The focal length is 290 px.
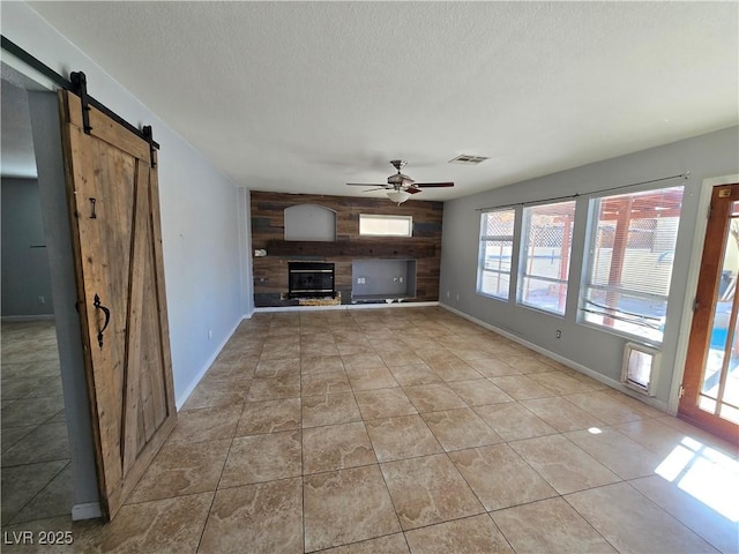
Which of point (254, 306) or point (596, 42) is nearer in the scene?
point (596, 42)

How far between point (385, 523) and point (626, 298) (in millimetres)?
3341

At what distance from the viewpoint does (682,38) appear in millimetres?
1341

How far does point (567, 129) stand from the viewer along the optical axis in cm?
242

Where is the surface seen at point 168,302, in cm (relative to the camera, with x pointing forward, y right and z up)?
(243, -170, -22)

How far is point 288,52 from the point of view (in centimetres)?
148

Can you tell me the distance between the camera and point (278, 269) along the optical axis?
613 centimetres

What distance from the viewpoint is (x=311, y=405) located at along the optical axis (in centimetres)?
272

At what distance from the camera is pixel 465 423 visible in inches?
98.5

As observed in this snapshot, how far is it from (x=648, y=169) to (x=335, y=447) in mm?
3928

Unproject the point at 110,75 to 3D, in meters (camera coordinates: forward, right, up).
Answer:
(1.73, -1.56, 1.22)

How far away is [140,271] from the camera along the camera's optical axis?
75.0 inches

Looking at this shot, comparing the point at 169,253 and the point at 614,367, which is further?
the point at 614,367

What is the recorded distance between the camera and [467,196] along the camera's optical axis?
5.95 meters

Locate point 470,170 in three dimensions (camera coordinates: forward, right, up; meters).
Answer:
(3.85, 1.36, 1.43)

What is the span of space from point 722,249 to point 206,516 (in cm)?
423

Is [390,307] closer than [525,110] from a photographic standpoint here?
No

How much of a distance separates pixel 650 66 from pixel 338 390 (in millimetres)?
3286

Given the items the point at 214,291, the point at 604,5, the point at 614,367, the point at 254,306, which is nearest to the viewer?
the point at 604,5

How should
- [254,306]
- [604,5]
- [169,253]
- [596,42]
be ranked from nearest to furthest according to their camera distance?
1. [604,5]
2. [596,42]
3. [169,253]
4. [254,306]

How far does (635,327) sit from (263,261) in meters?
5.93

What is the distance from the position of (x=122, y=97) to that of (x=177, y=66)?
1.89 feet

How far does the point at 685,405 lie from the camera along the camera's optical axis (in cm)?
260
